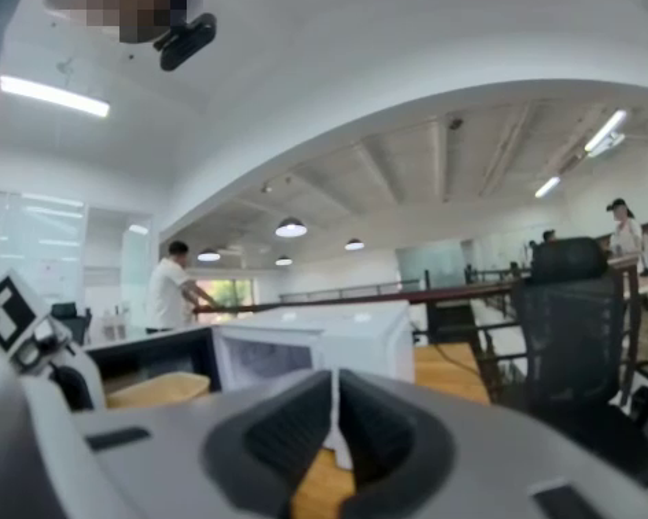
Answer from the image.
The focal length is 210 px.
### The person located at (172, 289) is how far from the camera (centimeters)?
Around 161 centimeters.

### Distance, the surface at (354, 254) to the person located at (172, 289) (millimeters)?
Around 4445 millimeters.

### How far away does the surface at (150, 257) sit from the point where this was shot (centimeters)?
Around 247 centimeters.

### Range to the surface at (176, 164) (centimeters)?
Around 274 centimeters.

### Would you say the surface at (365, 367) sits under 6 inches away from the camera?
No.

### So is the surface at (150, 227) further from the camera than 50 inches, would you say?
Yes.

